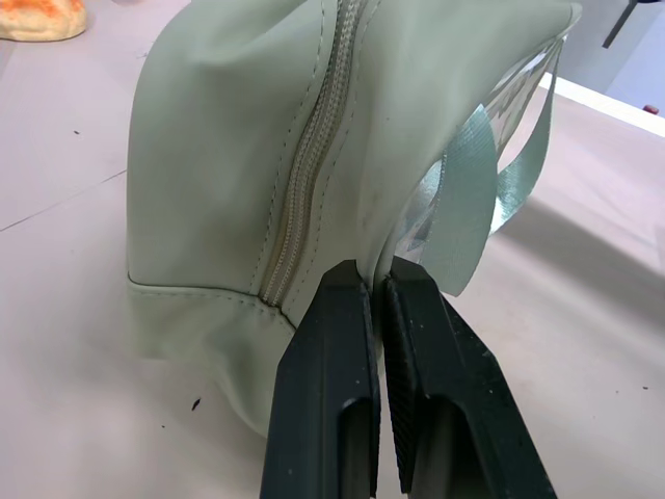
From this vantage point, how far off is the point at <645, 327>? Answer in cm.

Roughly 27.2 centimeters

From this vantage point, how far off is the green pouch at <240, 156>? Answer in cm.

Roughly 10.8 centimeters

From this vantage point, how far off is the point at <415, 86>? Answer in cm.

Roughly 8.3 centimeters

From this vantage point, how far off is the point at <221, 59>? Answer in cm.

Roughly 9.7 centimeters

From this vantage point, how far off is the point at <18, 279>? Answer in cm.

Roughly 20.1 centimeters

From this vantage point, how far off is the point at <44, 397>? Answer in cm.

Roughly 16.5 centimeters

